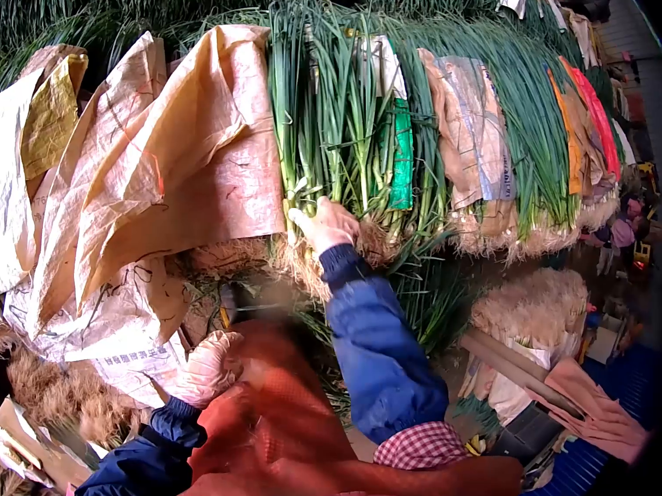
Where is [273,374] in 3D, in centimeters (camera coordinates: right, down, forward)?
(-12.8, 30.7, 58.4)

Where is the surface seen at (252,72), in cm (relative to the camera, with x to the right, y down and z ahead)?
(-15.4, -36.5, 45.5)

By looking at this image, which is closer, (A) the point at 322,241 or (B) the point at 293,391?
(A) the point at 322,241

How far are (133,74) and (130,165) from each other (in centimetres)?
23.2

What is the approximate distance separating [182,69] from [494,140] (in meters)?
0.817

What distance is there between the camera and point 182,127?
0.408 m

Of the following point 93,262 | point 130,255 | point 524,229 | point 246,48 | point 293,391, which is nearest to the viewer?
point 93,262

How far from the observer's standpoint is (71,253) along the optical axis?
0.253 meters

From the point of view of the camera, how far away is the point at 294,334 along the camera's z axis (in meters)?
0.931

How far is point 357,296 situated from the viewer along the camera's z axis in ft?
1.130

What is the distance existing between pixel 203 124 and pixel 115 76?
9.06 inches

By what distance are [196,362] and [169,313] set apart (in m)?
0.176

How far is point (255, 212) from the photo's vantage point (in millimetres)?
508

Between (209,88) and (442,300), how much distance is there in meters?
1.028

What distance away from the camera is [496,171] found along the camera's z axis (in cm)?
64.3

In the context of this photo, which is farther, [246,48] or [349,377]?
[246,48]

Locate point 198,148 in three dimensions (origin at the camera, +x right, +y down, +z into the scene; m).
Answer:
(-0.254, -0.194, 0.452)

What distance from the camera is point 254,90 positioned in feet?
1.536

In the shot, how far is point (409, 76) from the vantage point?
569 mm

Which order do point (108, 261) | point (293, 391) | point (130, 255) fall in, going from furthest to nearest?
point (293, 391), point (130, 255), point (108, 261)

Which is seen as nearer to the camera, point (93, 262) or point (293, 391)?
point (93, 262)

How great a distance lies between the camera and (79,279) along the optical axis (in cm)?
23.4

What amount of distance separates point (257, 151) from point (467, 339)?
1.618 m
